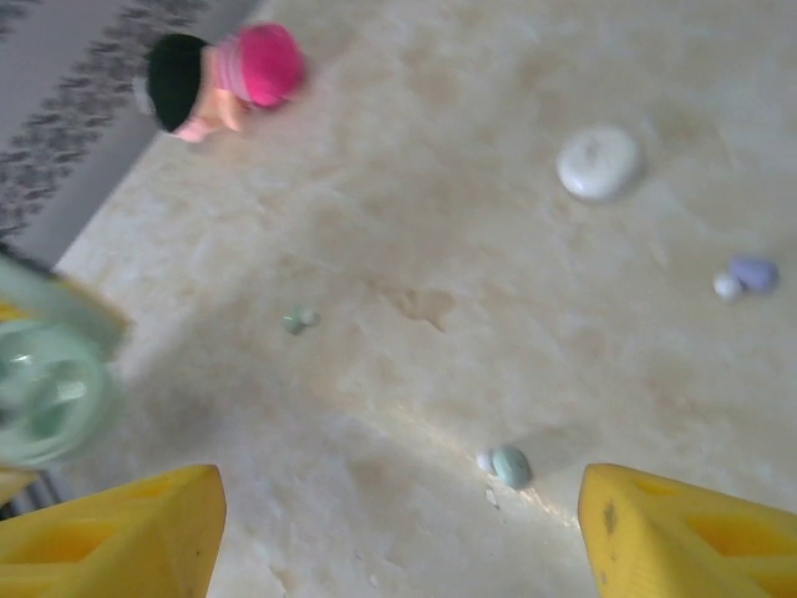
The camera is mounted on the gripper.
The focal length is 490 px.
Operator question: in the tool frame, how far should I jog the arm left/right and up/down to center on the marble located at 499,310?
6.4 centimetres right / 6.6 centimetres down
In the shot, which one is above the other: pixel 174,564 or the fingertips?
the fingertips
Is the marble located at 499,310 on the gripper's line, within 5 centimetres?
nope
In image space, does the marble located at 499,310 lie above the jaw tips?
yep
